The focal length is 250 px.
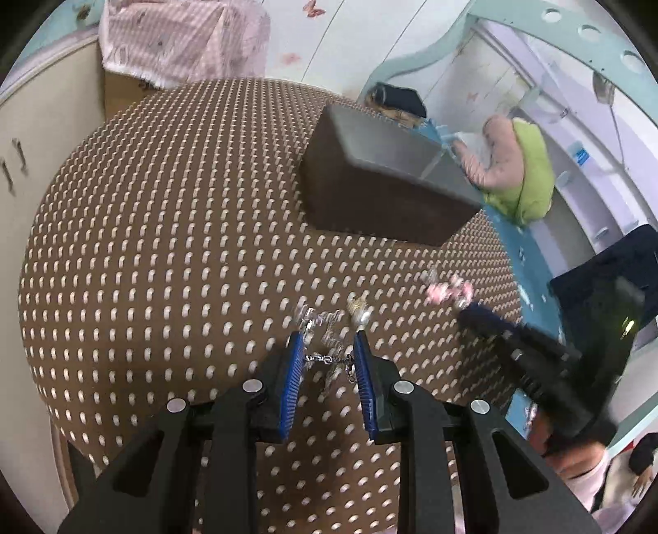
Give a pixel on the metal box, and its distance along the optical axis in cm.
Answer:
[382,173], 15.0 cm

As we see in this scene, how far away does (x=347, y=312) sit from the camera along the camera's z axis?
16.9 cm

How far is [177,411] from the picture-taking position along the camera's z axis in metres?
0.060

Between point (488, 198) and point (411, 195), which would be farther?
point (488, 198)

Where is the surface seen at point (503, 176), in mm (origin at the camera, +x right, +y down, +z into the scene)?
(955, -545, 1090)

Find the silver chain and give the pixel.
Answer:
(326, 349)

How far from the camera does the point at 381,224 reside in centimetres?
20.0

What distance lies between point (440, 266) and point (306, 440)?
197 millimetres

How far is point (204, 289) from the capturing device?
0.138m

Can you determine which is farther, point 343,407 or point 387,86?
point 387,86

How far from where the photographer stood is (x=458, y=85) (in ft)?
4.046

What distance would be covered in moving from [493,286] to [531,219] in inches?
56.58

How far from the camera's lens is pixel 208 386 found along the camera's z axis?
11.3 centimetres

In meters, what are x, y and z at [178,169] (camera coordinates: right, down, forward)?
(-0.128, -0.090, 0.173)

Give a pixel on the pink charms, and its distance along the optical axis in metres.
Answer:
[448, 289], 0.216 metres

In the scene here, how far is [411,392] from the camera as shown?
0.240 ft

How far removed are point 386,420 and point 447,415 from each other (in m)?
0.020

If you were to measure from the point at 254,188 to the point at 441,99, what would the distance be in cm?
185.5

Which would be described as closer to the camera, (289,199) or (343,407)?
(343,407)

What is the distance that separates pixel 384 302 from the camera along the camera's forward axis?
185 millimetres
